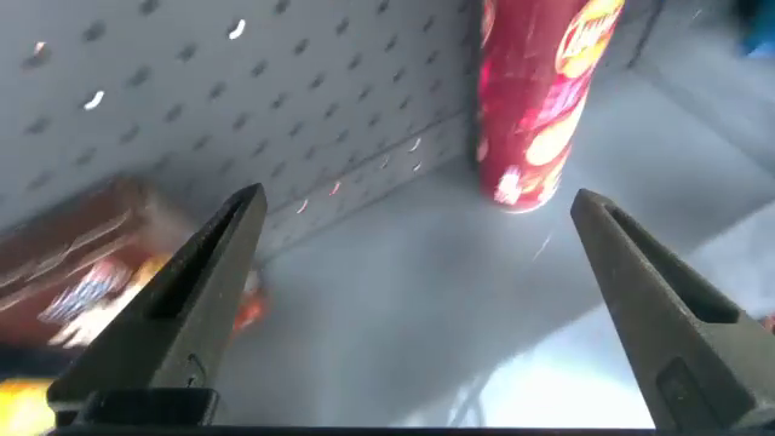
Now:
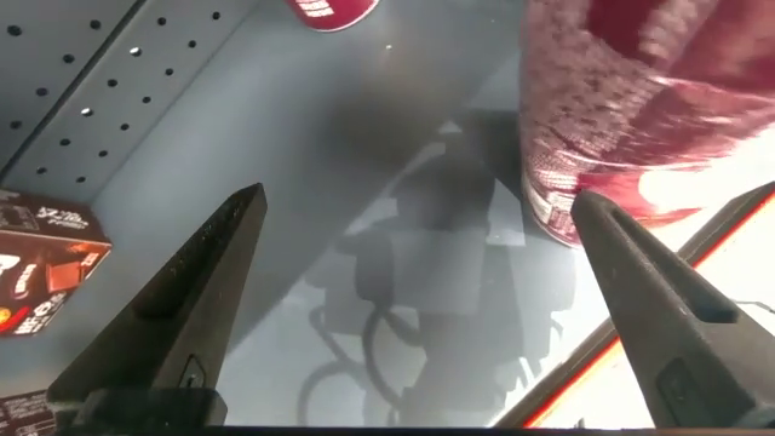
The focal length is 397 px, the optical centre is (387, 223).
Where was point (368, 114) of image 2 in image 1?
[524, 283]
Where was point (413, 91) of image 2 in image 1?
[563, 277]
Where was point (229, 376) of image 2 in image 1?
out of view
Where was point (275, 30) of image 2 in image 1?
[456, 190]
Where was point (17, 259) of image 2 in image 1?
hidden
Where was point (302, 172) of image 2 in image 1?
[459, 310]
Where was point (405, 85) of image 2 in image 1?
[556, 270]
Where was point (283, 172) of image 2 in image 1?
[443, 305]
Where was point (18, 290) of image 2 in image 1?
hidden
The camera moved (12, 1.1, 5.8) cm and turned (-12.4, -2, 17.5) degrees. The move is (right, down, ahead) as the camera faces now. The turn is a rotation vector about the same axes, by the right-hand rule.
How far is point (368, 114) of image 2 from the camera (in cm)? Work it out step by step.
In image 1: (524, 283)
Lens distortion: small
With the camera's turn undone = (524, 283) rotated by (12.4, 2, -17.5) degrees = (539, 151)
Parallax in x = 539 − 368 = 171 px
Pixels from centre = 539 − 387 = 152 px
Depth = (focal length × move right − pixels from centre × move ahead) ÷ parallax = (397 × 12 − 152 × 5.8) ÷ 171 = (4764 − 881.6) ÷ 171 = 3882.4 ÷ 171 = 22.7 cm
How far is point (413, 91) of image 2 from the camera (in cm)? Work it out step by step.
In image 1: (563, 277)
Lens distortion: small
With the camera's turn undone = (563, 277) rotated by (12.4, 2, -17.5) degrees = (576, 133)
Parallax in x = 576 − 413 = 163 px
Pixels from centre = 576 − 387 = 189 px
Depth = (focal length × move right − pixels from centre × move ahead) ÷ parallax = (397 × 12 − 189 × 5.8) ÷ 163 = (4764 − 1096.2) ÷ 163 = 3667.8 ÷ 163 = 22.5 cm
